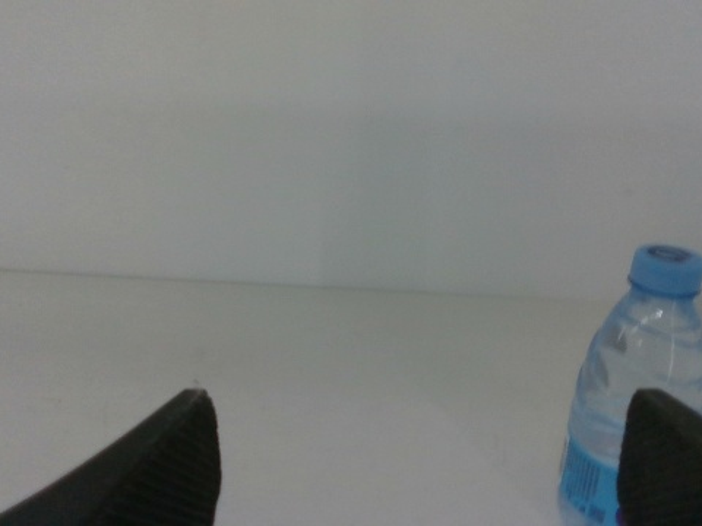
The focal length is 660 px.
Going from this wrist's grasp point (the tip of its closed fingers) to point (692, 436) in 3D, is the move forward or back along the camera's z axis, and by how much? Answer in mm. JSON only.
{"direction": "back", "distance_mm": 25}

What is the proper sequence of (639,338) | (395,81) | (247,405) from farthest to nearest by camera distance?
(395,81)
(247,405)
(639,338)

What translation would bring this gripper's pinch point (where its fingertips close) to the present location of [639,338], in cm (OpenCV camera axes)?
(11.8, 0.3, 17.6)

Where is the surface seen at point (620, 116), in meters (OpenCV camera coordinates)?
(0.230, -0.125, 0.554)

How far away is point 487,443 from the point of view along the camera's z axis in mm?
423

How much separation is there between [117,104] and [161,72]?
51 mm

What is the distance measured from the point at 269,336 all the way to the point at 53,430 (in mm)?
178

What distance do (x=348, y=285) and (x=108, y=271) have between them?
0.237m

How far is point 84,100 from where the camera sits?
59.7 cm

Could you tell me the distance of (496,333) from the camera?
56.5 centimetres

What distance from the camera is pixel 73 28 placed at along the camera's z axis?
57.1 centimetres

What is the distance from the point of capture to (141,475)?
88mm

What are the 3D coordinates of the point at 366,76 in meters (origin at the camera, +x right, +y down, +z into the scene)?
(0.013, -0.158, 0.561)

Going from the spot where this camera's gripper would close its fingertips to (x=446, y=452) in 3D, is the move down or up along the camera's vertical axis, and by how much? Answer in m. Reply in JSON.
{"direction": "down", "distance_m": 0.087}

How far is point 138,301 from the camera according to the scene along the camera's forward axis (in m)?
0.611

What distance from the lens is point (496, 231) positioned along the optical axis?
1.993 ft

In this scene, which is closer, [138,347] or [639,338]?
[639,338]

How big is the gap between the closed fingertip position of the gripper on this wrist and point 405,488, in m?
0.284

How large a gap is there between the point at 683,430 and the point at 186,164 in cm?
56.5

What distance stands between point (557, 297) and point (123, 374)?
1.286 feet

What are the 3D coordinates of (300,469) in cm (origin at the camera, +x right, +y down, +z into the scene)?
(-3.0, 12.3, 39.7)

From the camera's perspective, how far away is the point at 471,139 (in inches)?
22.63

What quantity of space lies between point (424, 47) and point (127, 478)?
51.2cm

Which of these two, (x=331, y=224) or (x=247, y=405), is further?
(x=331, y=224)

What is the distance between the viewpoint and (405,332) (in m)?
0.564

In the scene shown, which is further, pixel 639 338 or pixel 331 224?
pixel 331 224

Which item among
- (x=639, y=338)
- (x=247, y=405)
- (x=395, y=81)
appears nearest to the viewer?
(x=639, y=338)
